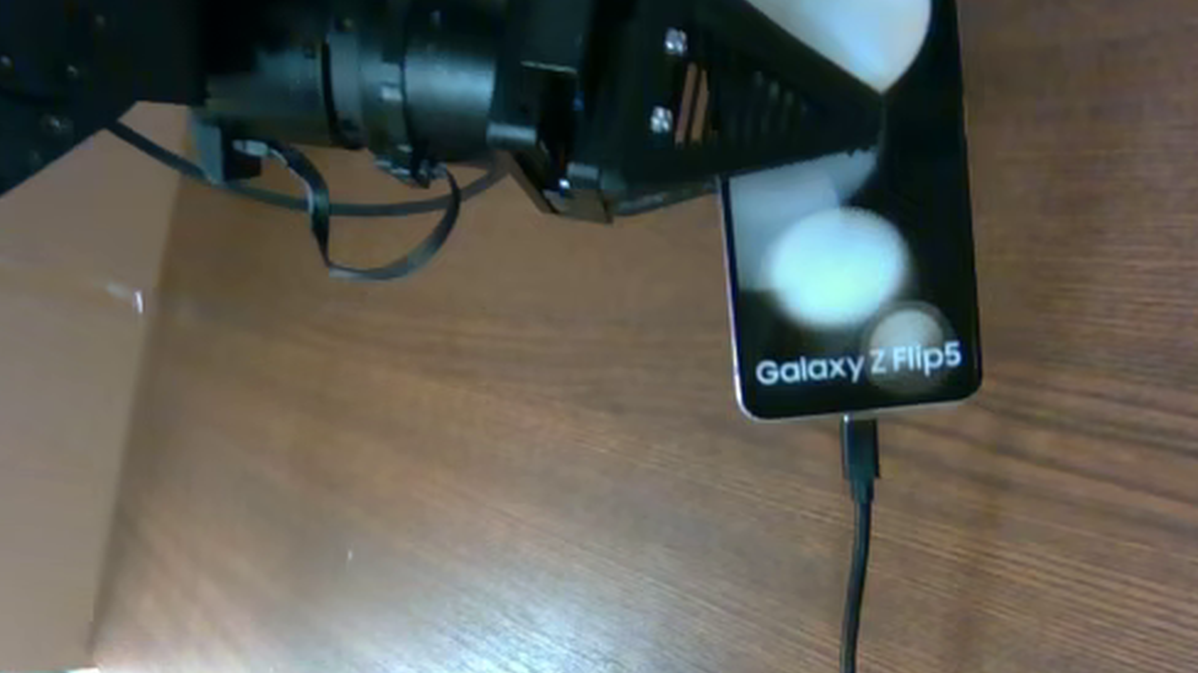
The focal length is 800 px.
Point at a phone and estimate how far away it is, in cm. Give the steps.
Pixel: (845, 224)
Endpoints: (725, 216), (968, 198)
Size in pixels = sqrt((968 - 725)^2 + (216 - 198)^2) = 244 px
Real size ≈ 7.0 cm
Depth = focal length * real size / size in pixels = 800 * 7.0 / 244 = 23.0 cm
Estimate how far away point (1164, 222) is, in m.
0.219
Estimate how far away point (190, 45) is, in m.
0.205
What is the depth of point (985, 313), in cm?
25.0
